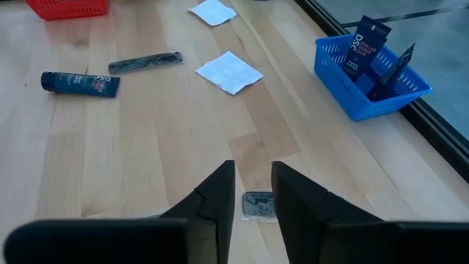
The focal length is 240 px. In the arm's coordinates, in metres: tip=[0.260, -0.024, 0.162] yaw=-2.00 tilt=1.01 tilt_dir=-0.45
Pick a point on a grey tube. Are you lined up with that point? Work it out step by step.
Grey tube: pixel (256, 205)
Where the gripper would land if it went straight down: (237, 250)
Error right in the image: about 0.022 m
Error up in the image: about 0.048 m
Image right, in the arm's axes = (cos(yaw), sin(yaw)) = (cos(-2.00), sin(-2.00)) = (-0.416, -0.909)
Image up, in the arm's axes = (-sin(yaw), cos(yaw)) = (0.909, -0.416)
Move = error right * image right + error up * image up = 0.022 * (-0.416, -0.909) + 0.048 * (0.909, -0.416) = (0.034, -0.040) m
New position = tip + move = (0.260, -0.024) + (0.034, -0.040) = (0.294, -0.064) m
Distance to move = sqrt(0.034^2 + (-0.040)^2) = 0.052 m
Lined up (within 0.02 m)? 0.052 >= 0.02, so no
